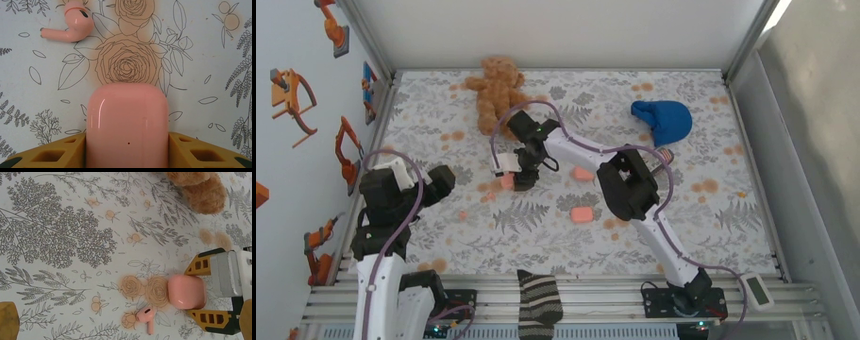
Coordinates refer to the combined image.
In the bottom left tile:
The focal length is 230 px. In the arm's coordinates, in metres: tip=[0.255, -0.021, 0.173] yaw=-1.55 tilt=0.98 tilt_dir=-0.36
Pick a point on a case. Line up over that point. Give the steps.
Case: pixel (186, 291)
Where the gripper would land: (48, 326)
Offset right in the picture ≈ 0.169 m
Offset up in the picture ≈ 0.043 m
Picture right, in the arm's axes = (cos(yaw), sin(yaw)) = (cos(-1.55), sin(-1.55)) = (0.021, -1.000)
Picture up, in the arm's axes = (-sin(yaw), cos(yaw)) = (1.000, 0.021)
Move = offset right × picture right + offset up × picture up = 0.169 × (0.021, -1.000) + 0.043 × (1.000, 0.021) = (0.047, -0.168) m
New position = tip + move = (0.255, -0.021) + (0.047, -0.168) = (0.302, -0.189) m
Length of the move = √(0.047² + (-0.168)²) = 0.174 m
Lined up to begin with (within 0.02 m)? 0.174 ≥ 0.02, so no
